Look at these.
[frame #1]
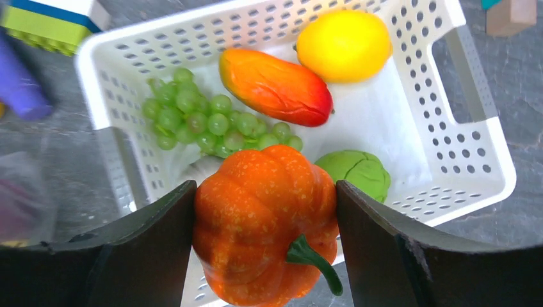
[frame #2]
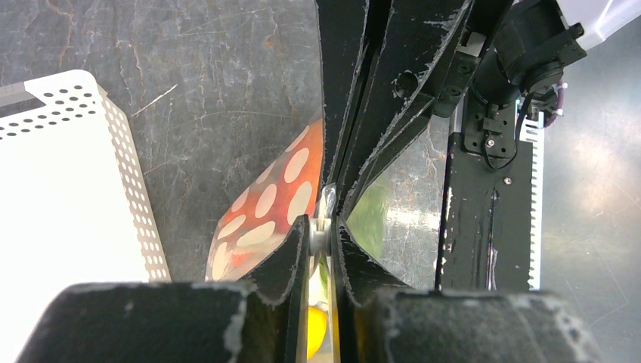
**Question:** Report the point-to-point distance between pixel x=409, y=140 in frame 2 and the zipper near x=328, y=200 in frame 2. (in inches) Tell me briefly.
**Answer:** Close to 2.3 inches.

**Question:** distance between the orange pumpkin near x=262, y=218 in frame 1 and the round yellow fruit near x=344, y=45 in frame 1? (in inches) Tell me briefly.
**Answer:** Around 7.5 inches, point to point.

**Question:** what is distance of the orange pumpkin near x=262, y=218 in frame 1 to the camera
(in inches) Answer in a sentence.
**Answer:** The orange pumpkin near x=262, y=218 in frame 1 sits about 4.2 inches away.

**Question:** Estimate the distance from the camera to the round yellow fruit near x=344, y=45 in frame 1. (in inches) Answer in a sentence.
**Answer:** I'd say 9.4 inches.

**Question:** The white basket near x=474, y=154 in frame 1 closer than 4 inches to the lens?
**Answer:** no

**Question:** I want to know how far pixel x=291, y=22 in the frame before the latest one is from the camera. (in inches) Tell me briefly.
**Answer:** 9.8 inches or so.

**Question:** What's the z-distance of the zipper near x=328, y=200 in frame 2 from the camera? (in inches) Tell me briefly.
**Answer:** About 5.5 inches.

